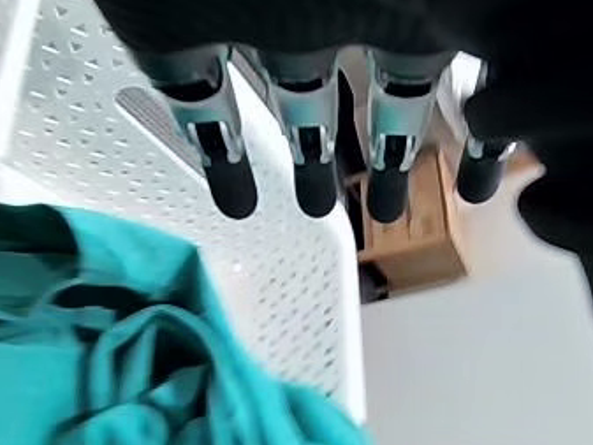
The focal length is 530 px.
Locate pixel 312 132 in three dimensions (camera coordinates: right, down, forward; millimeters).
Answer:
(5, -27, 167)

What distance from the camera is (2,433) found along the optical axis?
6.39 inches

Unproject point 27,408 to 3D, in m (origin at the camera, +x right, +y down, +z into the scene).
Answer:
(-0.085, 0.060, 0.170)

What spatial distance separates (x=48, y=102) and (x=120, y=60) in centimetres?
4.5

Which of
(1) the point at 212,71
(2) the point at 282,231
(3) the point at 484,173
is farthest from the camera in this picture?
(2) the point at 282,231

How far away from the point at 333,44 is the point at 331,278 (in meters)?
0.264

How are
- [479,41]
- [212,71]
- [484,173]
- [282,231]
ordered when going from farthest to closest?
[282,231]
[484,173]
[212,71]
[479,41]

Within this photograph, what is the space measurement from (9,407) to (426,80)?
0.156 metres

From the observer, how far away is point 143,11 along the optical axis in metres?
0.090

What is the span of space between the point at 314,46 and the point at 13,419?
148 millimetres

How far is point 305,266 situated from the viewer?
363mm

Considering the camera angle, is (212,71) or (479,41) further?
(212,71)

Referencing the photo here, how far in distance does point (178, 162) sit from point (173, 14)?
0.838ft

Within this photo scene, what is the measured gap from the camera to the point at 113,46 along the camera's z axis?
0.923 feet

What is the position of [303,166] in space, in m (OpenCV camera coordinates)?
(0.003, -0.018, 0.181)

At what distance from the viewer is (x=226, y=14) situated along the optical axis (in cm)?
8.7

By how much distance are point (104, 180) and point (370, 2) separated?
285mm

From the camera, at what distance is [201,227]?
374 mm

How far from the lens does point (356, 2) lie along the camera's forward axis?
0.081m

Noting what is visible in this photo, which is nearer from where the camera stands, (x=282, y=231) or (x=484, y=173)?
(x=484, y=173)

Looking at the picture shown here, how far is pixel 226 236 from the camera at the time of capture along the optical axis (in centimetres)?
38.0

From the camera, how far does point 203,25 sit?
3.55 inches
